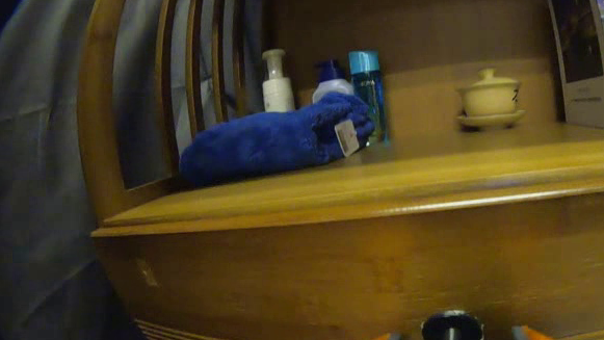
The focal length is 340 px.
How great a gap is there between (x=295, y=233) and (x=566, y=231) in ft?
0.413

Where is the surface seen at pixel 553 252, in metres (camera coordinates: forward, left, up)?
(0.112, -0.105, -0.041)

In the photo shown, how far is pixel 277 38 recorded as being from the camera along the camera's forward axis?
557mm

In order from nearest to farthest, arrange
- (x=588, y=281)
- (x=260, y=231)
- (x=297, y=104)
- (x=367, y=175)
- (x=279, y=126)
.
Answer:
(x=588, y=281) < (x=260, y=231) < (x=367, y=175) < (x=279, y=126) < (x=297, y=104)

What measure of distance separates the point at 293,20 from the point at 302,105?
0.570ft

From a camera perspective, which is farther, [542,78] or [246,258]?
[542,78]

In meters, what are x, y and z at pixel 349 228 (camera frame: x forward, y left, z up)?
(0.152, -0.021, -0.030)

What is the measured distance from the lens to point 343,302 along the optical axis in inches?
6.29

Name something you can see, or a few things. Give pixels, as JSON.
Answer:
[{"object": "brown wooden countertop", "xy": [507, 173]}]

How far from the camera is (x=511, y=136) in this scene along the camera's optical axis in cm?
26.8

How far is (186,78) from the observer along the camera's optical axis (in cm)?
38.5

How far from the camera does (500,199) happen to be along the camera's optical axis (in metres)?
0.121

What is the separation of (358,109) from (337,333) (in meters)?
0.299

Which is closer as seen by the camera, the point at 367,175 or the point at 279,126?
the point at 367,175

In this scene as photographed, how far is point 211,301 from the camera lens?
20.4 cm

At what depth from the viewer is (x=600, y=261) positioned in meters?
0.102

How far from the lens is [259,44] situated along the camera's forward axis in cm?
51.7

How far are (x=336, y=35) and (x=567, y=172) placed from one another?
0.474 m
